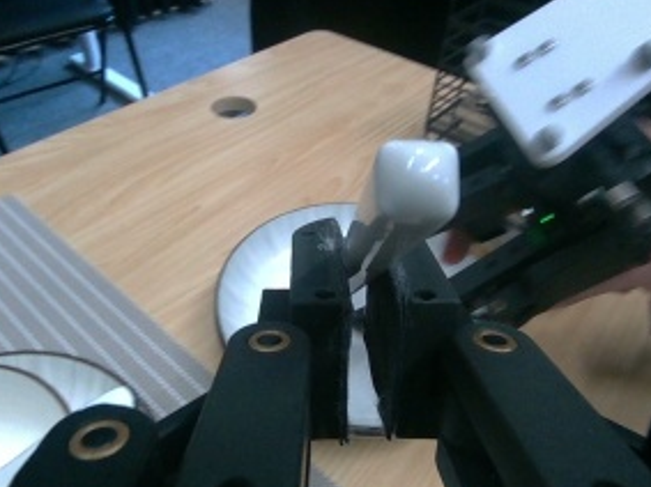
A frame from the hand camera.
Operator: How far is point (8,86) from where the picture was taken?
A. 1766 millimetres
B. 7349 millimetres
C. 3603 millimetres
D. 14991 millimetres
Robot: A
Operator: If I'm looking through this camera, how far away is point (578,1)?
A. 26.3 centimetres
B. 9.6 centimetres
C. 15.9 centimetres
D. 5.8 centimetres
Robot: C
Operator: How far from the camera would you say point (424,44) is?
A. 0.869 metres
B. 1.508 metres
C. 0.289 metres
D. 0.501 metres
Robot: B
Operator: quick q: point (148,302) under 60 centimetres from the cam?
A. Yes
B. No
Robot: A
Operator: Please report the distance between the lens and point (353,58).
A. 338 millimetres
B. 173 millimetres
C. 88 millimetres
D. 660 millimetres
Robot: D
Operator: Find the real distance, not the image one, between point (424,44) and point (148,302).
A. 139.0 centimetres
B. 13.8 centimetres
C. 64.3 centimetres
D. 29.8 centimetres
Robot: A
